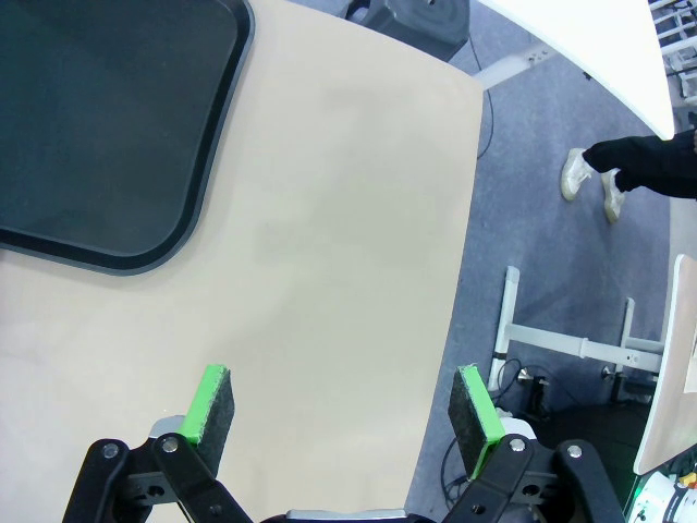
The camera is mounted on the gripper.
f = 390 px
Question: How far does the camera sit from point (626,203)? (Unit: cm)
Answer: 169

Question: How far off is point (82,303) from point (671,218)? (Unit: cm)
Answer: 283

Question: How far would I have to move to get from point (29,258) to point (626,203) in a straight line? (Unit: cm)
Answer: 226

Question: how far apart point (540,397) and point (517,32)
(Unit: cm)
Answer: 163

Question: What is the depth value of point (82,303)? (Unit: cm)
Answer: 26

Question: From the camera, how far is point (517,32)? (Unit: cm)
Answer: 148

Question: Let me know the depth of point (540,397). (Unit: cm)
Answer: 145

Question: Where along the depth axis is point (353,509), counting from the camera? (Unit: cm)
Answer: 34

